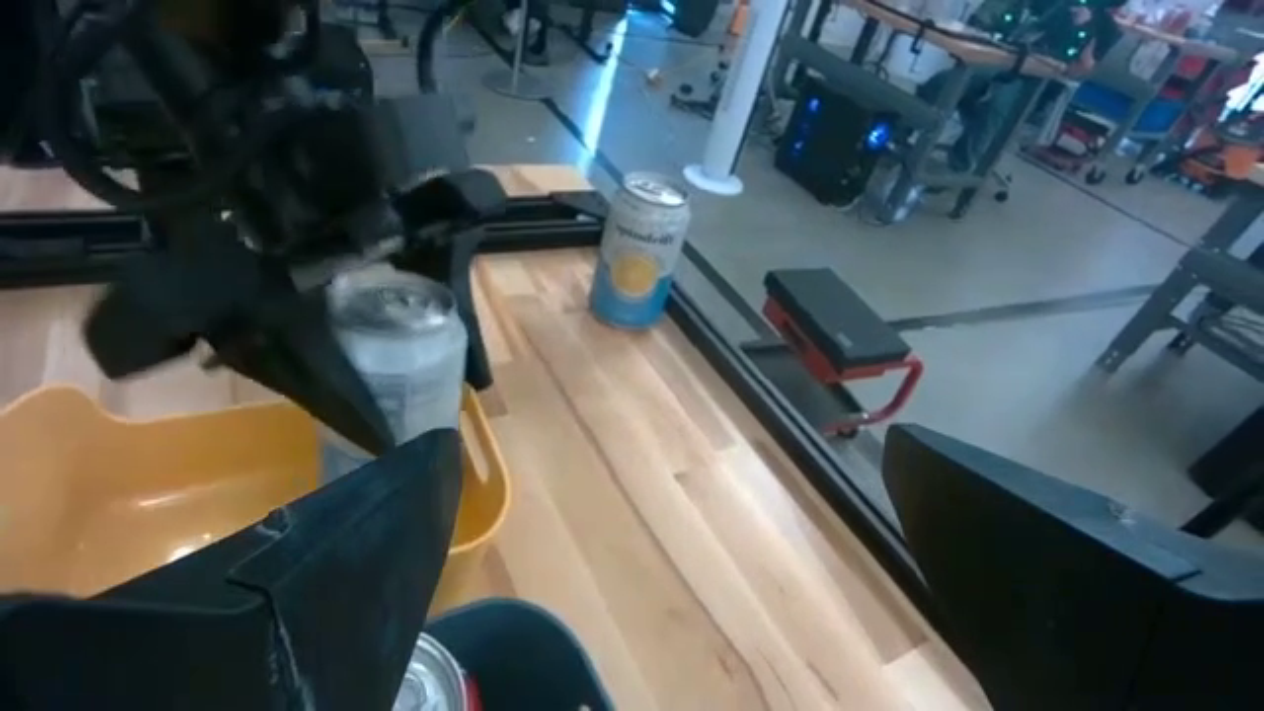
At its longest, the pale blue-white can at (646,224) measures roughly 12.9 cm.
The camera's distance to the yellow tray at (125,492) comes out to 32.7 cm.
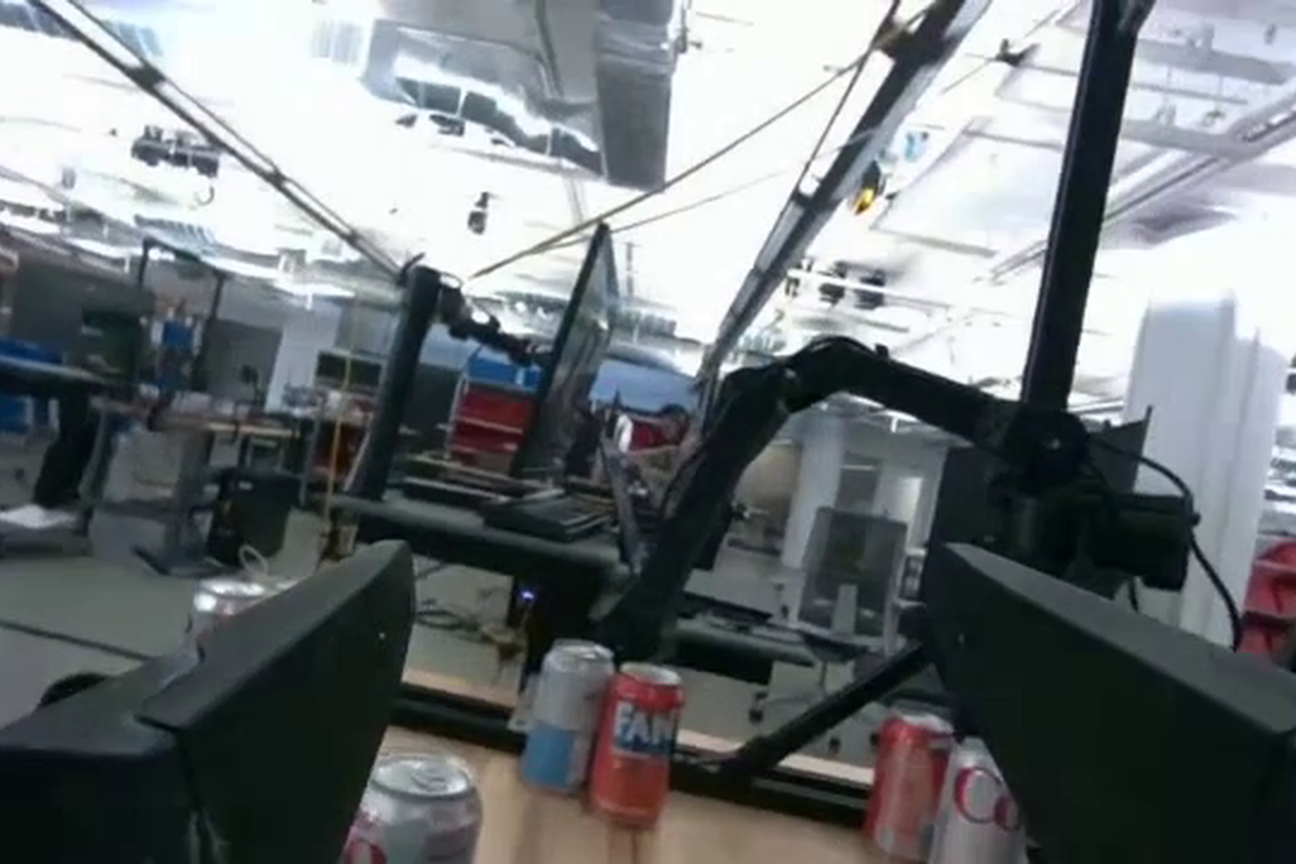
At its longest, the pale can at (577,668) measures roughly 12.6 cm.
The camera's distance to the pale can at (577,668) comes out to 66.3 cm.
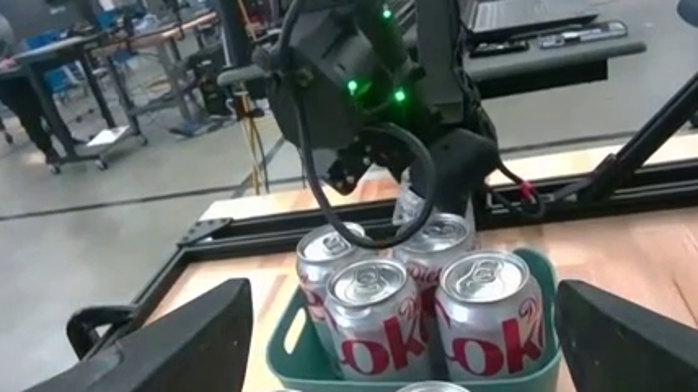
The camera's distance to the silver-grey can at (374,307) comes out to 32.6 cm.
